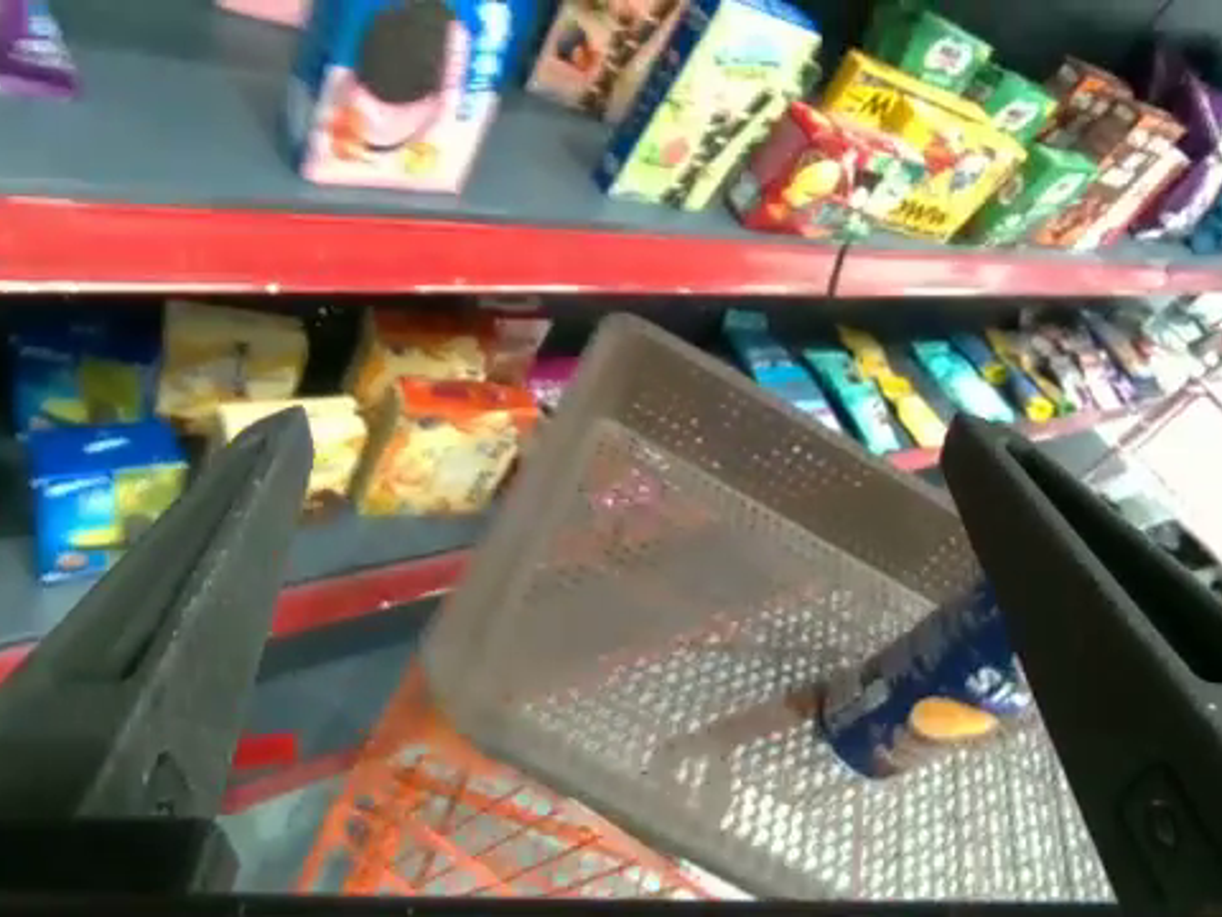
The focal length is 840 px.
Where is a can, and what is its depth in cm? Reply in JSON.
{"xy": [938, 691], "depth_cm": 46.4}
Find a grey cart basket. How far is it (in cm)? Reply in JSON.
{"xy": [711, 556], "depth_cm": 59.3}
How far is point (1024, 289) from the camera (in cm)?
94.9
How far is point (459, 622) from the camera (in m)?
0.39
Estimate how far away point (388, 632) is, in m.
1.17
